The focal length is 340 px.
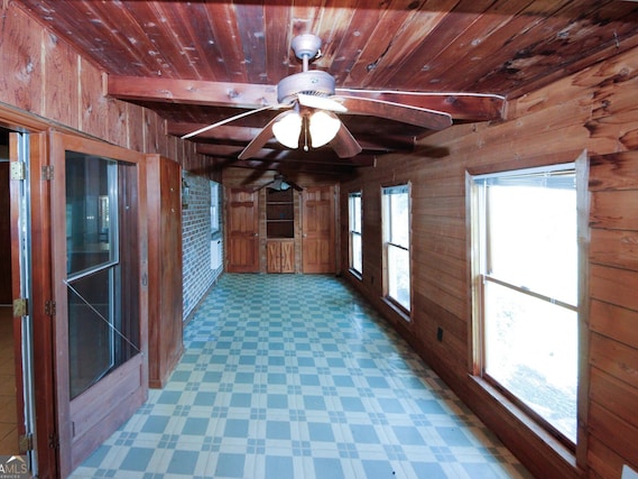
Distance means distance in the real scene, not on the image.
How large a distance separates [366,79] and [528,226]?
1368 mm

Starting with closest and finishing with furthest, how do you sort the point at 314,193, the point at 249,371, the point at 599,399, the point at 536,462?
the point at 599,399 → the point at 536,462 → the point at 249,371 → the point at 314,193

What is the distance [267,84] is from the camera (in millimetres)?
2112

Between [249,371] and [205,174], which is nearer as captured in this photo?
[249,371]

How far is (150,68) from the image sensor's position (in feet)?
6.39

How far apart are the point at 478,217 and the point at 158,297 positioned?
8.61 feet

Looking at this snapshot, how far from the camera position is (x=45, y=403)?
5.85ft

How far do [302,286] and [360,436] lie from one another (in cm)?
431

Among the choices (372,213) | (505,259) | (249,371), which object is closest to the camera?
(505,259)

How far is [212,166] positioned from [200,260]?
1.88 m

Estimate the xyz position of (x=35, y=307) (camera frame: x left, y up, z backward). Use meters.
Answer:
(1.49, -0.36, -1.76)

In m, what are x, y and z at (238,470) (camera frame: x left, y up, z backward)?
(0.48, -1.37, -2.00)

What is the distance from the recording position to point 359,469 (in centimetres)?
201

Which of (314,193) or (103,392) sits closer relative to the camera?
(103,392)

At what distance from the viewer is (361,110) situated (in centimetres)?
162

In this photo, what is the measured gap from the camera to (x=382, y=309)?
15.5 ft

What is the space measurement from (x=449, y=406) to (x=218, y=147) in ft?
13.0

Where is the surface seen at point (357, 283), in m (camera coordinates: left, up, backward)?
(-0.70, -0.80, -6.21)

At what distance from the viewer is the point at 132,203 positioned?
253 centimetres

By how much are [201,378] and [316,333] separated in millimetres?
1506

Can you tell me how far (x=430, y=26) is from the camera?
1.45 meters

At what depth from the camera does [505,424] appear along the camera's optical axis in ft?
7.19

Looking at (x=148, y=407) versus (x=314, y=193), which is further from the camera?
(x=314, y=193)
